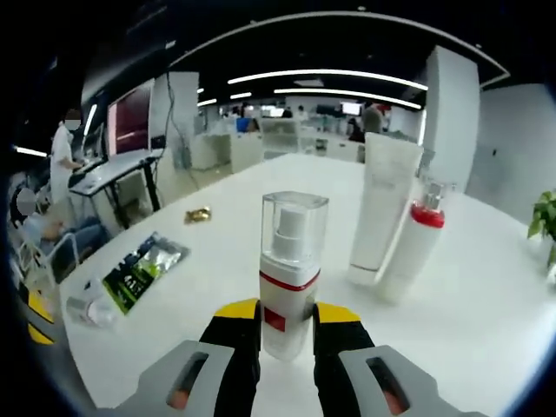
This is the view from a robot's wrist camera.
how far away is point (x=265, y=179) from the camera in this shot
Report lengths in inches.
23.5
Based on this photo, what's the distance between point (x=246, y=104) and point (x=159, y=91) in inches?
95.1
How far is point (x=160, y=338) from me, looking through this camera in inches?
5.4
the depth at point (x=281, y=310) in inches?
3.6
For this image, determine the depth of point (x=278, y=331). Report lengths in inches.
3.9
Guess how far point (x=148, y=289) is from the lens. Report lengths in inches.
7.5
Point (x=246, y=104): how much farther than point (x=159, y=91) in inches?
60.7
